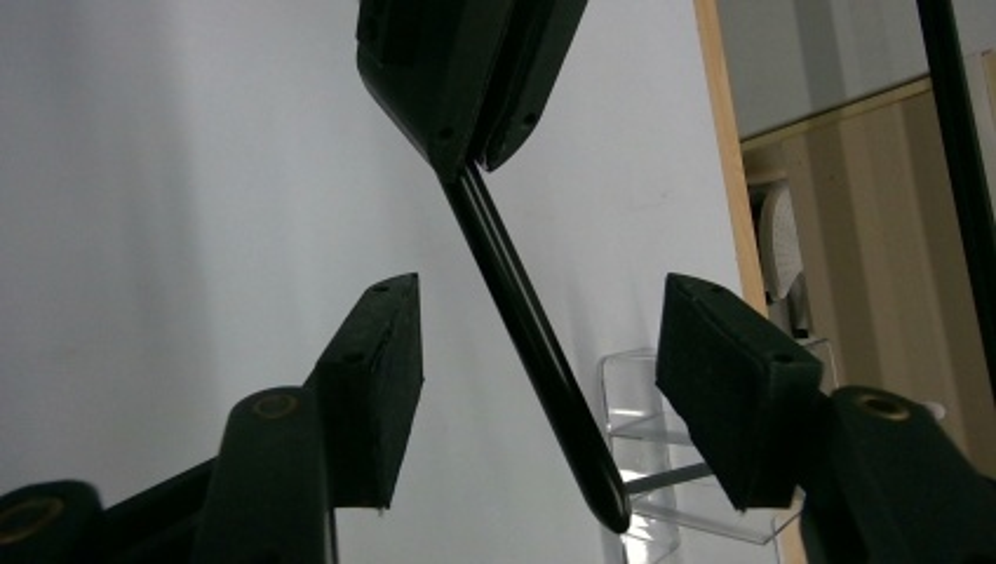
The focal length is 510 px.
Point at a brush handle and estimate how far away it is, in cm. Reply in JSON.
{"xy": [520, 309], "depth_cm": 9.1}
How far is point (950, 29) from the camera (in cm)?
83.2
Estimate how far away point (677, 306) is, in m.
0.090
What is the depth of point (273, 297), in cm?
18.2
